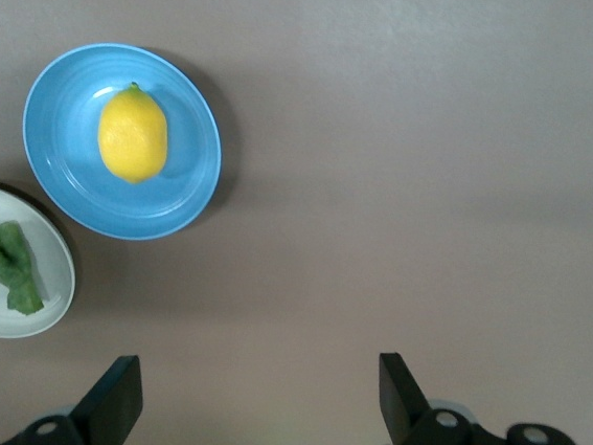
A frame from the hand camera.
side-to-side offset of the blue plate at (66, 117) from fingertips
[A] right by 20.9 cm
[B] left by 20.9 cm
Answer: [B] left by 20.9 cm
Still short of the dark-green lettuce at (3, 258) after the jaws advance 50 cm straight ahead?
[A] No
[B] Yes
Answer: [A] No
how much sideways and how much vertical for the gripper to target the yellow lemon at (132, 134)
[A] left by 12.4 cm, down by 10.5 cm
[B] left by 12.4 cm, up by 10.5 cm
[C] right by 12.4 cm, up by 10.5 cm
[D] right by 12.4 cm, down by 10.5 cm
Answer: [B] left by 12.4 cm, up by 10.5 cm
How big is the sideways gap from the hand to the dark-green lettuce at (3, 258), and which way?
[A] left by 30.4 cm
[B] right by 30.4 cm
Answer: [A] left by 30.4 cm
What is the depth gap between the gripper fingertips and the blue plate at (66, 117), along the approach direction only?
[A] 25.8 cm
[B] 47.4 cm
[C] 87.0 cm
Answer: [A] 25.8 cm
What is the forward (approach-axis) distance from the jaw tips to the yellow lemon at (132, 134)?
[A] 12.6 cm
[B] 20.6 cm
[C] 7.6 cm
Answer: [B] 20.6 cm
